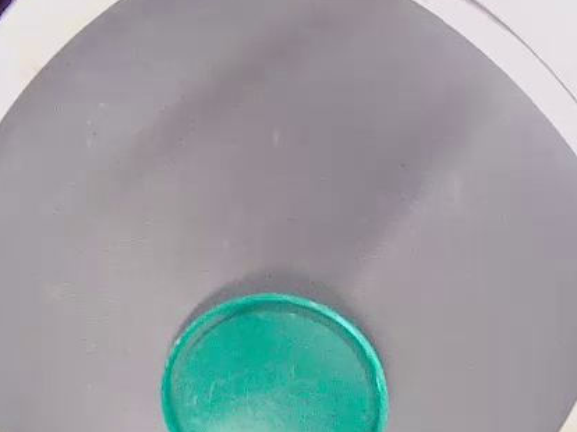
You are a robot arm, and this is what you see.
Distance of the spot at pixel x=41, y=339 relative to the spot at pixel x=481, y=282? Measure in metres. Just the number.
0.203
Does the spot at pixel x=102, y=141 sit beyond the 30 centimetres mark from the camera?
No.
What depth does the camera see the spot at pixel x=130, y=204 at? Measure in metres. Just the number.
0.149
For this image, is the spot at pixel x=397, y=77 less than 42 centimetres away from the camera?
Yes.
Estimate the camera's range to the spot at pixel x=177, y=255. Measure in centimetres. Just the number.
14.6
